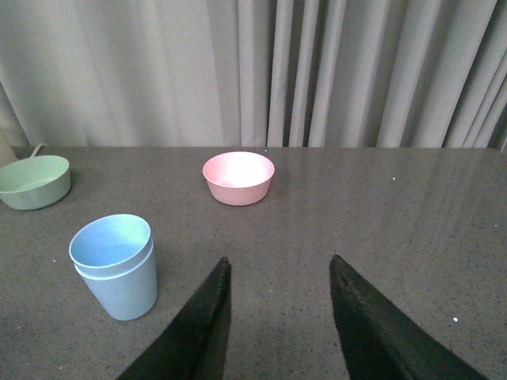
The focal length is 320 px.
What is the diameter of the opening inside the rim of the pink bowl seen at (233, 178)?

0.12 m.

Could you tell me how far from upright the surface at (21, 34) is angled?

5°.

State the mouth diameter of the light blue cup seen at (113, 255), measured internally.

0.07 m.

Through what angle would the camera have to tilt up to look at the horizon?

32°.

